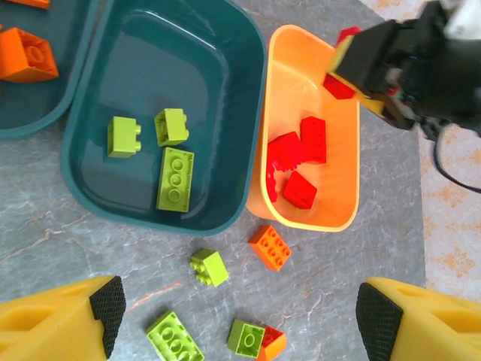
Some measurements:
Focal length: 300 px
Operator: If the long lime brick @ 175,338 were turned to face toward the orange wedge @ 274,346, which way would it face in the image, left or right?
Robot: right
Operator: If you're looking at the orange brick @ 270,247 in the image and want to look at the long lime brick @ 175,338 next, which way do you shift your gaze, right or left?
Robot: left
